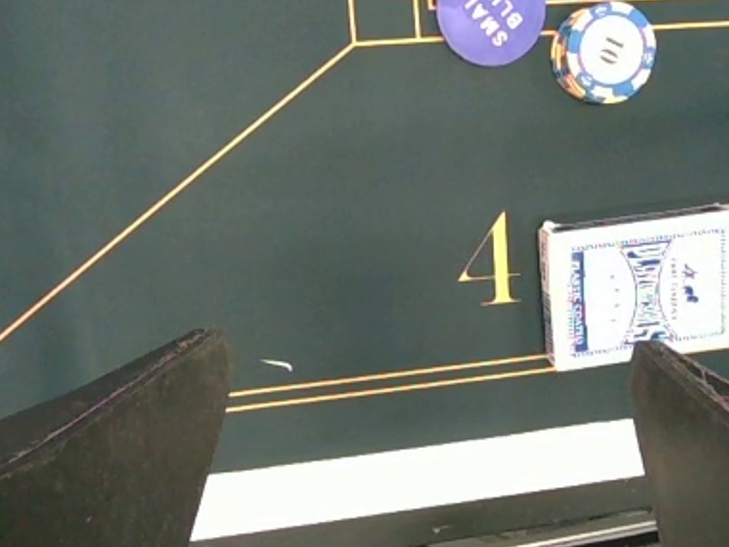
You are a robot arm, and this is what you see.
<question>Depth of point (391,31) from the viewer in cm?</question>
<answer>32.1 cm.</answer>
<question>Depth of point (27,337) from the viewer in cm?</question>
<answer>34.4 cm.</answer>
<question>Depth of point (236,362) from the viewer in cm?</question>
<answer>35.2 cm.</answer>
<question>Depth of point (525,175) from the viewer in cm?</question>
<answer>33.9 cm.</answer>
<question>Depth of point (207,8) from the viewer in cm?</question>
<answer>31.5 cm.</answer>
